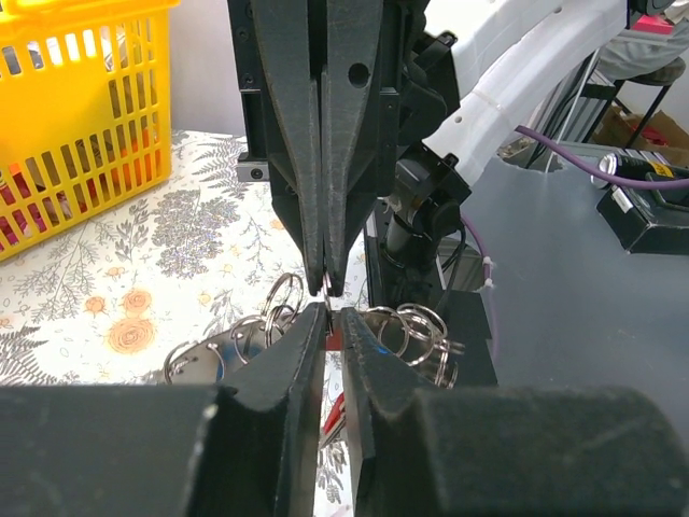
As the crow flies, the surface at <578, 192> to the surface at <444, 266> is 31.7 centimetres.
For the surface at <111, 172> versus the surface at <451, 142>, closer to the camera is the surface at <451, 142>.
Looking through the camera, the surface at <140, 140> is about 47.8 centimetres away.
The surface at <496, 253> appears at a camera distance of 54.5 centimetres.
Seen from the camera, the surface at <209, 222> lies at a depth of 52.0 centimetres.
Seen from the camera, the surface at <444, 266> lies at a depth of 51.8 centimetres.
